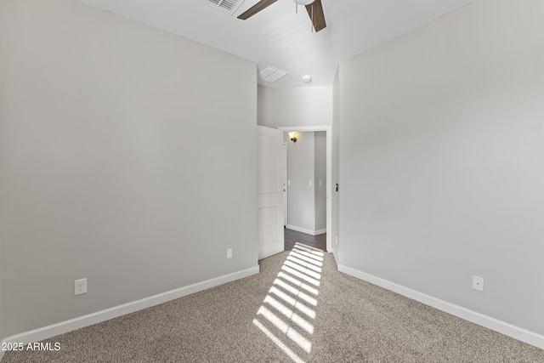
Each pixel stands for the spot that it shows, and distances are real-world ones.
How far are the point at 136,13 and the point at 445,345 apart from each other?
3.68 m

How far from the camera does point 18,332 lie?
1789mm

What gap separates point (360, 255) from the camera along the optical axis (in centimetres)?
300

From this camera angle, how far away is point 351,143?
3.08 meters

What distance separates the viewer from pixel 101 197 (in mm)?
2094

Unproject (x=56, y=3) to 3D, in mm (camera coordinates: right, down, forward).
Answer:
(-1682, -1387, 1896)

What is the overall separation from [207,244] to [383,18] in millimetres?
2873

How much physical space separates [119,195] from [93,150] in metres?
0.43

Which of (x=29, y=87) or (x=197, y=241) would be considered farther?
(x=197, y=241)

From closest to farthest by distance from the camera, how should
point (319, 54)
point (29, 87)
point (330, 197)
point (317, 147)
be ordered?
point (29, 87) < point (319, 54) < point (330, 197) < point (317, 147)

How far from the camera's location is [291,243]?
447 cm

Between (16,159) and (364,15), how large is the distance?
303cm

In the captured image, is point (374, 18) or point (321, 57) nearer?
point (374, 18)

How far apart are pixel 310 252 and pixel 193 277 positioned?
2019 mm

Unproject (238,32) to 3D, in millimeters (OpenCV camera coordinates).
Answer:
(-340, -1504, 2455)

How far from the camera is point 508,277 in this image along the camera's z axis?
6.25 feet

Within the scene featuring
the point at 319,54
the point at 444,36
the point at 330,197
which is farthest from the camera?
the point at 330,197

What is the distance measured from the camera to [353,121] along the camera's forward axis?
10.0ft

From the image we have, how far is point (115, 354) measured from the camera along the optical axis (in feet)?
5.57

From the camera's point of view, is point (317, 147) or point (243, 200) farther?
point (317, 147)

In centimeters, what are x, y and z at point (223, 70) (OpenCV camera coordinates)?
(-56, -130, 284)

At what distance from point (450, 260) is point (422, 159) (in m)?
0.97

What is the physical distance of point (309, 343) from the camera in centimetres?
181
